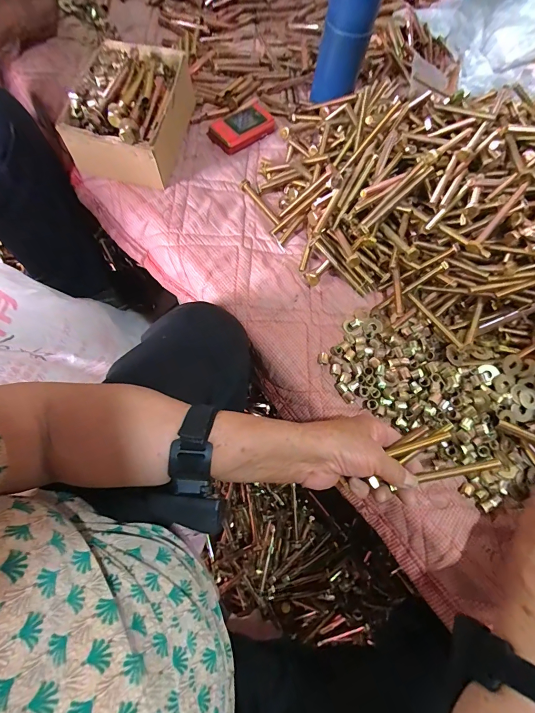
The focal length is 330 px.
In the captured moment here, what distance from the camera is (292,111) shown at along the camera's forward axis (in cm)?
57.5

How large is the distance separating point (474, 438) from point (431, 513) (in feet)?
0.317

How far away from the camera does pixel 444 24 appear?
0.666 metres

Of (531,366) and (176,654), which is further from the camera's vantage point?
(531,366)

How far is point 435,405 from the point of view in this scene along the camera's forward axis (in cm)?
37.9

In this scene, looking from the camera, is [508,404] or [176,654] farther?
[508,404]

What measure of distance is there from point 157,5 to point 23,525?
0.922m

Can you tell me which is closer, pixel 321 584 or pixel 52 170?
pixel 52 170

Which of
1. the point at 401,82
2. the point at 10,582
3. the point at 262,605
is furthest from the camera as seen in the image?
the point at 401,82

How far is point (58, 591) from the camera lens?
0.240 m

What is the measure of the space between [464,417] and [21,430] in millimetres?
429

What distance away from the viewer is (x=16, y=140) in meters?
0.474

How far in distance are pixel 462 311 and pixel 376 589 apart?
1.808 ft

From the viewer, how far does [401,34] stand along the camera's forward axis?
669mm

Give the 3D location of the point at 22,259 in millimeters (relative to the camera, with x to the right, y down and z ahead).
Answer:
(-492, -196, 671)

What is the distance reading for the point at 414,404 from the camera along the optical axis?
0.384m

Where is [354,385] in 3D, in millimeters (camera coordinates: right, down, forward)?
(105, 35, 403)

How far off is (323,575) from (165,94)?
0.799m

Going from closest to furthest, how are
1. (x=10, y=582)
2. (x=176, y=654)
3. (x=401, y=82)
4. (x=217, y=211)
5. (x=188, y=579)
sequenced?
(x=10, y=582)
(x=176, y=654)
(x=188, y=579)
(x=217, y=211)
(x=401, y=82)

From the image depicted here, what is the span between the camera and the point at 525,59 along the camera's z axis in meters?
0.642

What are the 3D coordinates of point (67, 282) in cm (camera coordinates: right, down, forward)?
(-45.4, -16.8, 75.9)

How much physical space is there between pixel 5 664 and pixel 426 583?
37.8 cm

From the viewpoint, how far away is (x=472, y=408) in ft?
1.247
